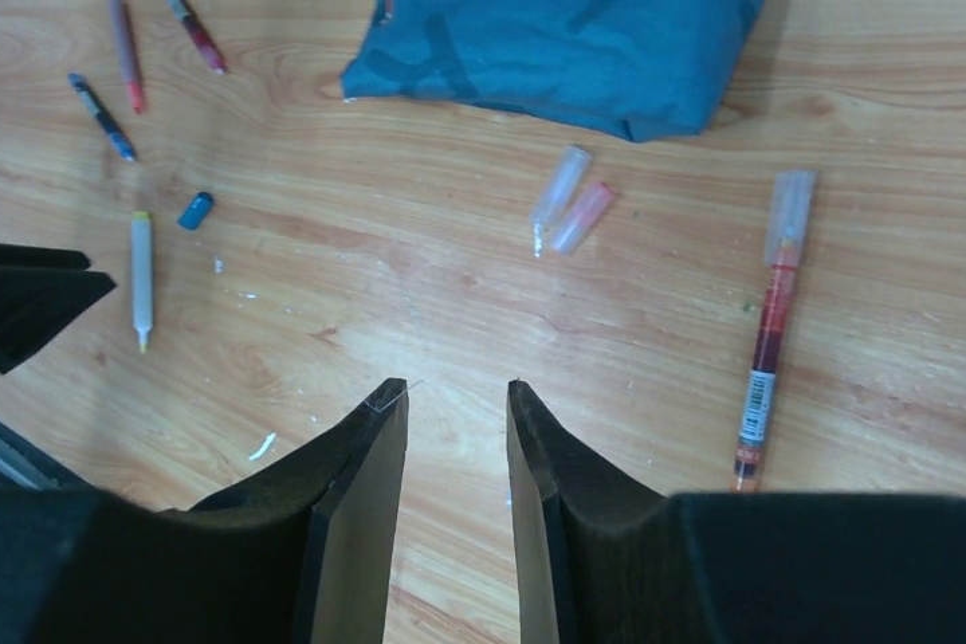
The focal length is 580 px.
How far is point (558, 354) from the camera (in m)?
0.298
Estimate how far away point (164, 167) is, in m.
0.451
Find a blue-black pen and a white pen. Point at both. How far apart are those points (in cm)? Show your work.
Blue-black pen: at (77, 79), depth ≈ 49.6 cm
White pen: at (140, 227), depth ≈ 45.3 cm
Gap across the image ≈ 15.8 cm
Depth gap = 49.6 - 45.3 = 4.3 cm
Straight-line distance = sqrt(gap across the image^2 + depth gap^2) = sqrt(15.8^2 + 4.3^2) = 16.4 cm
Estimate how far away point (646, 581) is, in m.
0.035
